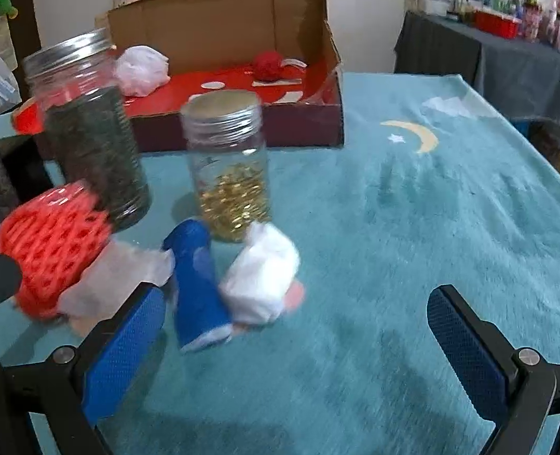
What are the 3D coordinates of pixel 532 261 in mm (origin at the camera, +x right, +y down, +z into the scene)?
(150, 25, 148)

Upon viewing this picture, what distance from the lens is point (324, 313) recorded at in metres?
0.145

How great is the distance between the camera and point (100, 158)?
0.165 metres

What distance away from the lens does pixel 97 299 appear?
0.127 m

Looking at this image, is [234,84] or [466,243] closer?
[466,243]

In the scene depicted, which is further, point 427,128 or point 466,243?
point 427,128

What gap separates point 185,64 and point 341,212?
0.397 metres

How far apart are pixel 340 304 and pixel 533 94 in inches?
32.78

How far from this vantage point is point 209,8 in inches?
15.08

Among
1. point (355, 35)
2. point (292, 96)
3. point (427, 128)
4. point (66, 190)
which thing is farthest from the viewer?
point (355, 35)

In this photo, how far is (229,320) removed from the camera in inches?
5.34

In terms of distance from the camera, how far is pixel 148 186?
0.704 ft

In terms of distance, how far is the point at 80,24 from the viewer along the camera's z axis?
3.635 feet

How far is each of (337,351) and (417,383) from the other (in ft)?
0.123

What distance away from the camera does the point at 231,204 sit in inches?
6.74

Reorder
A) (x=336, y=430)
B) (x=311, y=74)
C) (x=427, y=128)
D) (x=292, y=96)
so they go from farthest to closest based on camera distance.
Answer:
(x=311, y=74) → (x=292, y=96) → (x=427, y=128) → (x=336, y=430)

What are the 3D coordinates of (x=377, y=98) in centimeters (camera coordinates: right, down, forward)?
(11.4, -15.0, 34.1)

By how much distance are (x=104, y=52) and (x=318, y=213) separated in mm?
160

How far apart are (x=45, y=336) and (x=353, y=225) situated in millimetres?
192

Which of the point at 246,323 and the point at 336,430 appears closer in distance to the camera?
the point at 336,430

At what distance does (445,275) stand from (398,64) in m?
1.285

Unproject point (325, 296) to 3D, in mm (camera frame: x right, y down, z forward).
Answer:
(22, 34, 153)

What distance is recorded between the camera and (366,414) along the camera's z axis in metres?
0.108
